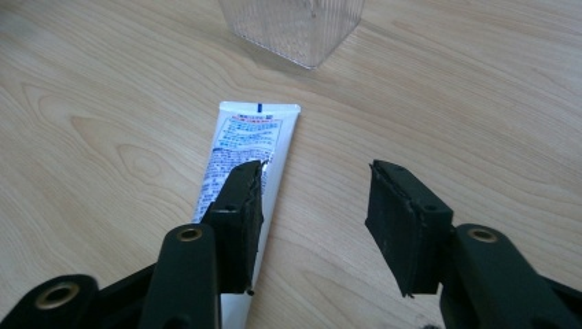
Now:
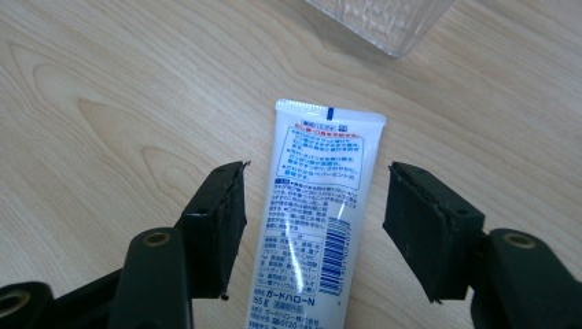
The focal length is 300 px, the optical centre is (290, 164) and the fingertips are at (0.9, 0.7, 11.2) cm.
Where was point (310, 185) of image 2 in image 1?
[238, 150]
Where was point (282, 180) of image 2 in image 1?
[217, 149]
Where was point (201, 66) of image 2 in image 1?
[166, 87]
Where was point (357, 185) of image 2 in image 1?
[273, 148]
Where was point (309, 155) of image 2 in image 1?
[240, 134]
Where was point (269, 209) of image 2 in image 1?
[207, 167]
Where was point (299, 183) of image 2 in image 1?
[230, 149]
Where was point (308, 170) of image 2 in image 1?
[238, 142]
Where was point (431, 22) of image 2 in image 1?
[335, 45]
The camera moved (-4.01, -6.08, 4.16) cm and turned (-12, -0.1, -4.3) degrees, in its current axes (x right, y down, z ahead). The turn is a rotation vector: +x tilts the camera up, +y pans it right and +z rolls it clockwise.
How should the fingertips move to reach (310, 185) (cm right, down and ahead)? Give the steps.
Match in image 1: (238, 150)
Lens distortion: small
With the camera's turn undone = (238, 150) rotated by (12, 0.1, 4.3) degrees = (240, 81)
Shift in y = 81 - 185 = -104 px
Pixels from centre = 81 - 164 = -83 px
Depth = (focal length * move down - pixels from centre * move ahead) / shift = (300 * (-6.08) - (-83) * 4.16) / (-104) = (-1824 - (-345.28)) / (-104) = -1478.72 / (-104) = 14.2 cm
Right of the camera = (x - centre x) * depth / focal length = (310 - 290) * 14.2 / 300 = 0.9 cm
Down from the camera = (y - centre y) * depth / focal length = (185 - 164) * 14.2 / 300 = 1.0 cm
Offset = (right, down, depth) - fingertips = (0.9, 1.0, 14.2) - (0.9, 0.7, 11.2) = (0.0, 0.3, 3.0) cm
Between the fingers? no
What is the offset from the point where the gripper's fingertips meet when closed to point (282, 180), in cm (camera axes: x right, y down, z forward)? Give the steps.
Match in image 1: (217, 149)
Lens distortion: small
With the camera's turn undone = (217, 149) rotated by (12, 0.1, 4.3) degrees = (219, 79)
Shift in y = 79 - 180 = -101 px
Pixels from centre = 79 - 164 = -85 px
Depth = (focal length * move down - pixels from centre * move ahead) / shift = (300 * (-6.08) - (-85) * 4.16) / (-101) = (-1824 - (-353.6)) / (-101) = -1470.4 / (-101) = 14.6 cm
Right of the camera = (x - centre x) * depth / focal length = (282 - 290) * 14.6 / 300 = -0.4 cm
Down from the camera = (y - centre y) * depth / focal length = (180 - 164) * 14.6 / 300 = 0.8 cm
Offset = (right, down, depth) - fingertips = (-0.4, 0.8, 14.6) - (0.9, 0.7, 11.2) = (-1.3, 0.1, 3.4) cm
Between the fingers? no
